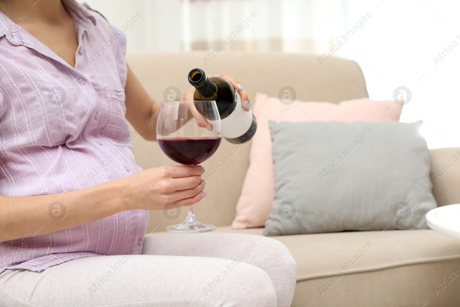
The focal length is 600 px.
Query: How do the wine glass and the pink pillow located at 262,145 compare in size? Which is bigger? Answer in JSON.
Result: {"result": "pink pillow"}
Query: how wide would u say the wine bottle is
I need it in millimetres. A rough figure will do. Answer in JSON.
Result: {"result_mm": 76}
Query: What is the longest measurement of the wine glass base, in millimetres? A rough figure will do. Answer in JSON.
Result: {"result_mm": 84}
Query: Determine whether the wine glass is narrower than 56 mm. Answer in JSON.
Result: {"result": false}
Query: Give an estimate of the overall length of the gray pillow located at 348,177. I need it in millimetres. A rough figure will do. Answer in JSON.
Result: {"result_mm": 382}
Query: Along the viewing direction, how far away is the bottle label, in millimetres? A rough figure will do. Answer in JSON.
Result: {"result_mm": 1153}
